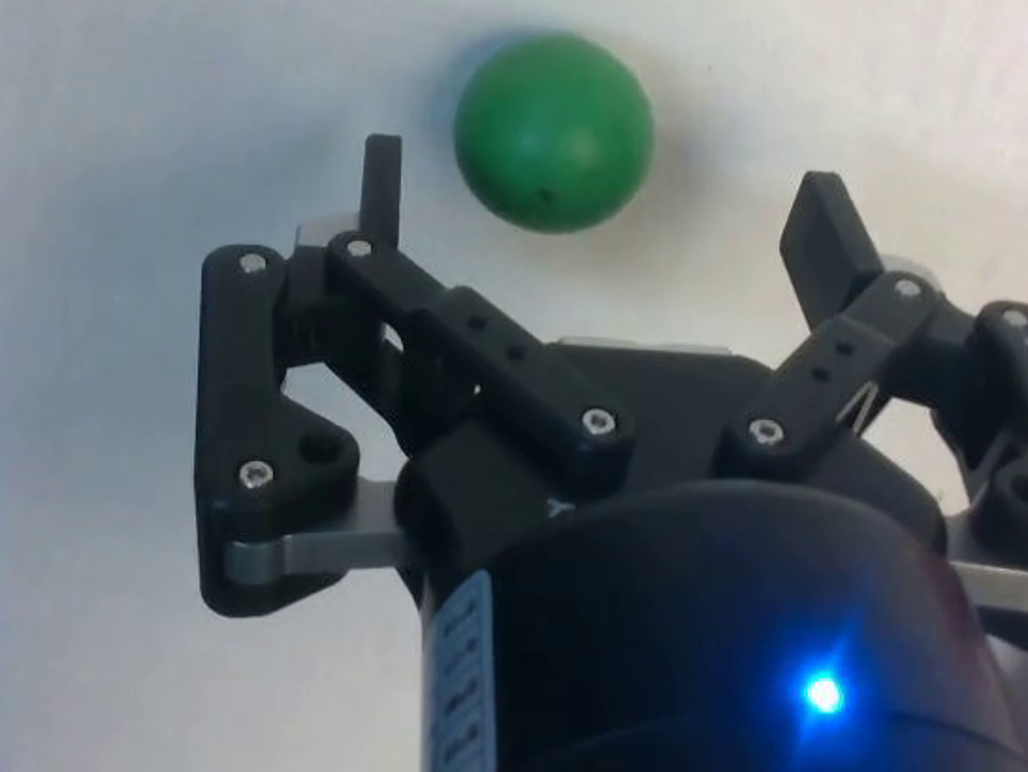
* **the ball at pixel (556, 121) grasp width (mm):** 42
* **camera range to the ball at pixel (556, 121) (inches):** 9.2
